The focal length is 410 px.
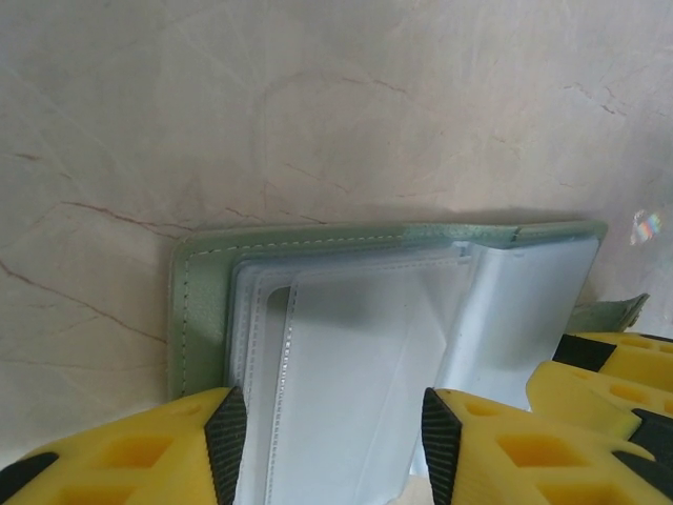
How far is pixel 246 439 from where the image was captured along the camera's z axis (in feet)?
0.32

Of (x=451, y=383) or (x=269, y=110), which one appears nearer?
(x=269, y=110)

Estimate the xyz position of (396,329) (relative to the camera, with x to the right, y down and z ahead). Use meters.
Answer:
(0.018, 0.021, 0.112)

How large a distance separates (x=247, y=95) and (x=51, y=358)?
0.06 meters

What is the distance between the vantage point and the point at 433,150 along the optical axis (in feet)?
0.35

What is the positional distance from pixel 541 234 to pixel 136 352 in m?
0.12

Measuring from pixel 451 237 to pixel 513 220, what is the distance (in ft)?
0.10

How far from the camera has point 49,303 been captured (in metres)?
0.07

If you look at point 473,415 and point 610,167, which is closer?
point 473,415

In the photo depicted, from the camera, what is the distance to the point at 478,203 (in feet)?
0.40

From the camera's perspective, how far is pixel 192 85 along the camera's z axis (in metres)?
0.07

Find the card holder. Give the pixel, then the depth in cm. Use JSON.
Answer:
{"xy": [200, 305], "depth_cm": 8.5}

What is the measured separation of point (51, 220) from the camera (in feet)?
0.23

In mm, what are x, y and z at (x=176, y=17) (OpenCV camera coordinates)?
(-26, -39, 68)

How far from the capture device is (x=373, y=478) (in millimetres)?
135

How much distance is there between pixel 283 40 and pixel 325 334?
6.3 cm

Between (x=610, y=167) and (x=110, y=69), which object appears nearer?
(x=110, y=69)

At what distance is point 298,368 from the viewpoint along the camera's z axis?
98 millimetres
